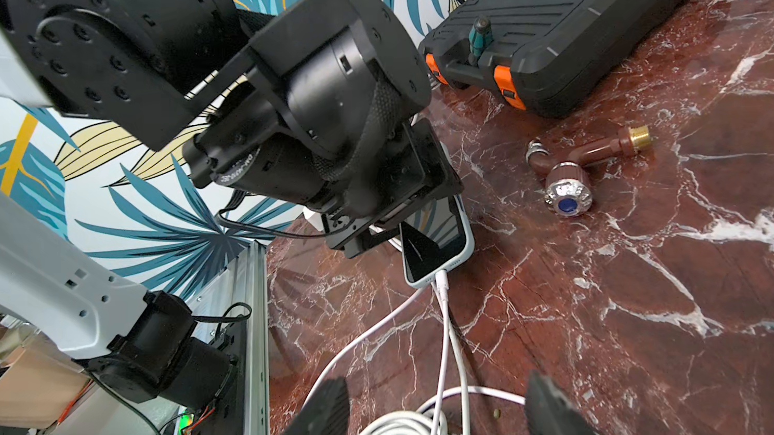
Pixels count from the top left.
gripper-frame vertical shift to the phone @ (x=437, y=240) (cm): down by 7.5
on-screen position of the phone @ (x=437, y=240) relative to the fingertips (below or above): above
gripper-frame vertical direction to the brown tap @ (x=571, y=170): down
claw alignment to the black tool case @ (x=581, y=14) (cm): right by 15.2 / up by 8.4
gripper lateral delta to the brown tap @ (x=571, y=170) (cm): right by 11.4
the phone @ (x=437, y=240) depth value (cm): 29.7
